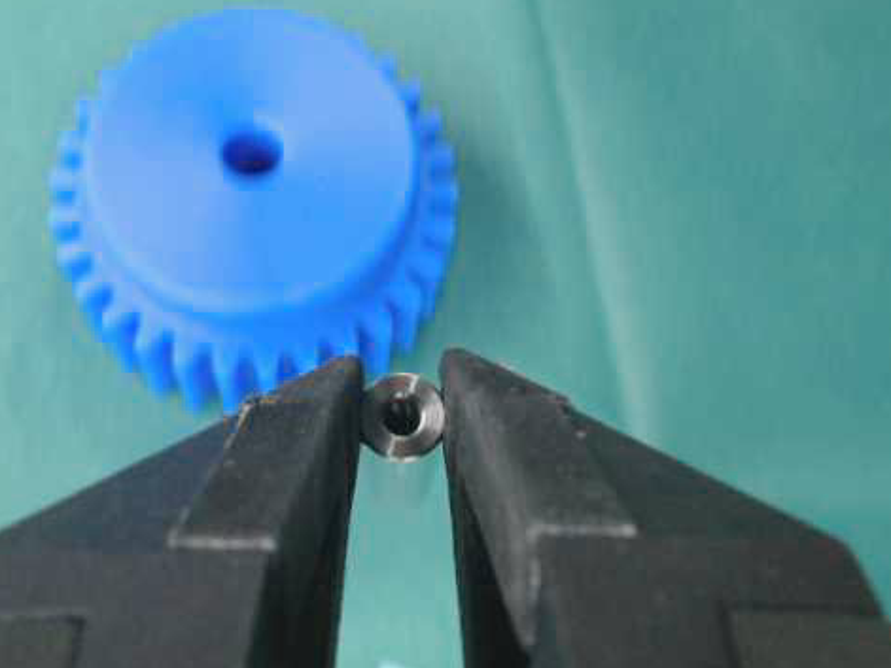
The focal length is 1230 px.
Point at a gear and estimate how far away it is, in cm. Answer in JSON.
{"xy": [256, 193], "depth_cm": 25.3}
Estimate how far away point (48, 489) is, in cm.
28.3
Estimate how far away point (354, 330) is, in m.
0.254
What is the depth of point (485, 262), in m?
0.302
